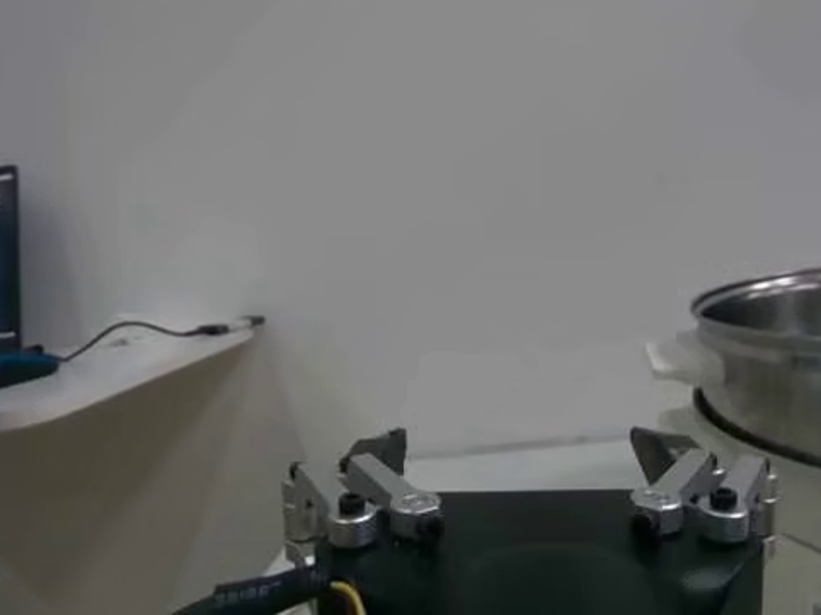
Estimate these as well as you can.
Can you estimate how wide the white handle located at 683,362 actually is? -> about 4.2 centimetres
